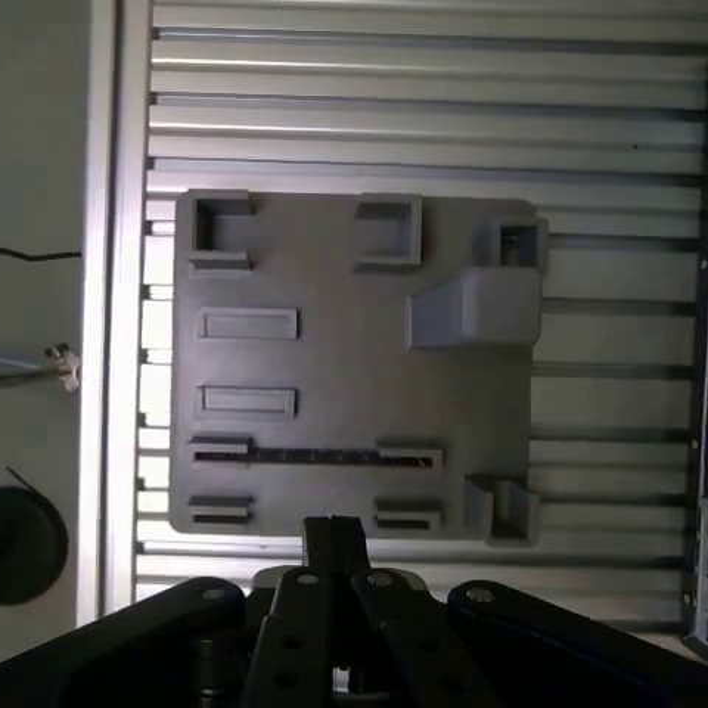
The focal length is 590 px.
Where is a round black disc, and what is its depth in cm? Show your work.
Location: (9, 542)
Edges: (8, 487), (8, 604)
Span in the image = 604 - 487 = 117 px
Actual span: about 23.2 cm
Distance = focal length * actual span / span in the image = 590 * 23.2 / 117 = 117.0 cm
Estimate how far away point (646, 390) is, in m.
0.355
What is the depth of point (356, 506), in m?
0.350
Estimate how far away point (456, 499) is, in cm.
34.9
